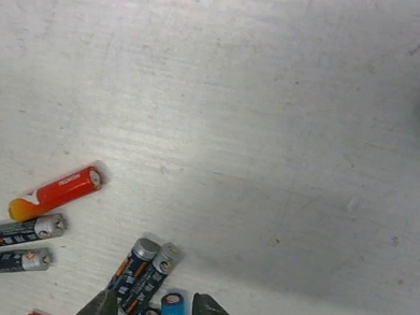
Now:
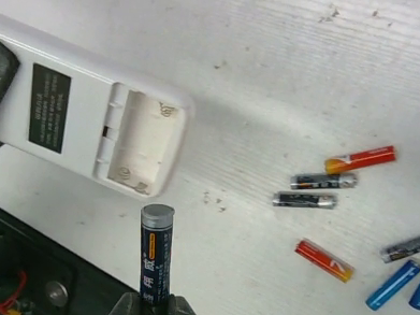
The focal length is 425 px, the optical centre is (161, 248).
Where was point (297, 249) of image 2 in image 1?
out of view
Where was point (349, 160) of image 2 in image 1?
[37, 199]
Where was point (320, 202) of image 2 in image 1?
[24, 264]
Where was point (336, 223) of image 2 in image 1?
[65, 283]
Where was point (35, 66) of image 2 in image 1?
out of view
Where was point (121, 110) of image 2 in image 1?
out of view
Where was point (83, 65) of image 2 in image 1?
out of view
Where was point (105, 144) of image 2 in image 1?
out of view
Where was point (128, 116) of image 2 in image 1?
out of view
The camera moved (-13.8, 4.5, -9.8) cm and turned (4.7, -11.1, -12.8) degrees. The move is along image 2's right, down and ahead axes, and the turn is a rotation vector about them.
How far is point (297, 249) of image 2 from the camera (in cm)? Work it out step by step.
Same point in image 1: out of view, so can't triangulate
Depth by eye ≈ 31.6 cm
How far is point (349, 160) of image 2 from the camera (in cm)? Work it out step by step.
Same point in image 1: (37, 199)
Lens distortion: small
Without the rotation = (37, 199) rotated by (-4.7, 11.1, 12.8) degrees = (132, 219)
Shift in x = 132 − 349 = -217 px
Pixels from centre = 132 − 161 = -29 px
Depth = (focal length × move right − pixels from centre × move ahead) / shift = (425 × (-13.8) − (-29) × (-9.8)) / (-217) = (-5865 − 284.2) / (-217) = -6149.2 / (-217) = 28.3 cm
